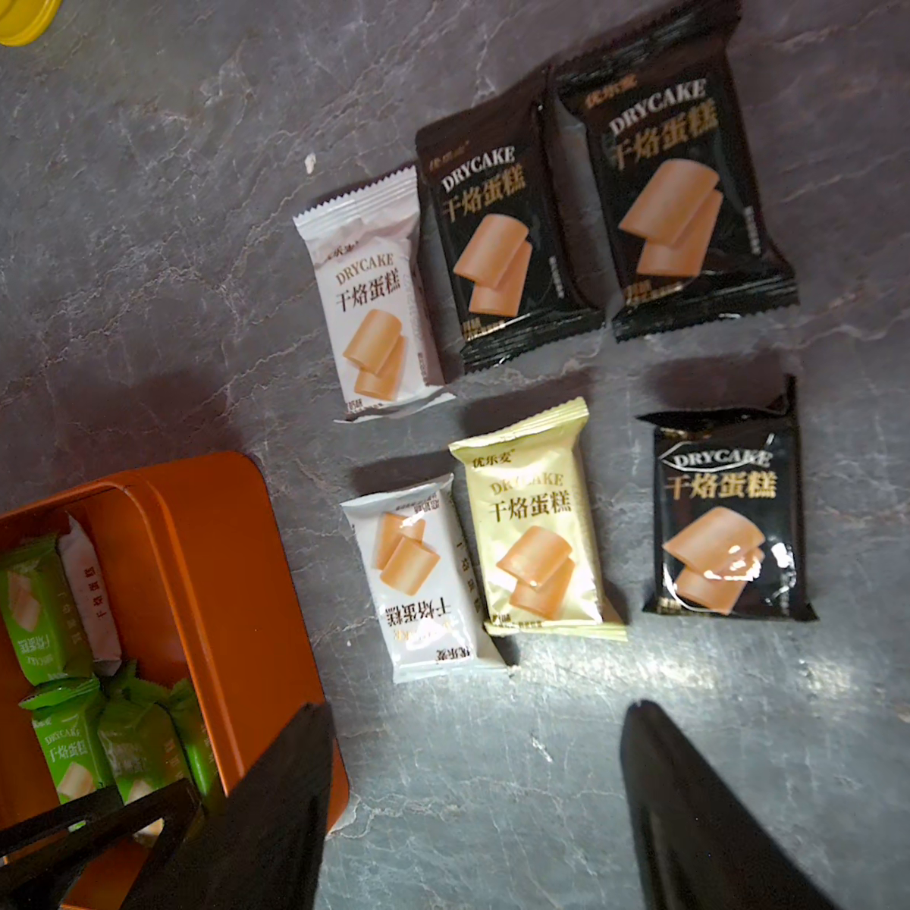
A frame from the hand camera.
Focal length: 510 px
- the shallow orange plastic tray at (179, 522) side-to-side offset: 124mm to the left
- TCP to the green packet at (27, 576) along tool axis: 153mm
- lateral correction for the green packet at (27, 576): Left
- the pale yellow packet at (522, 462) sideways distance from gripper: 18mm to the right
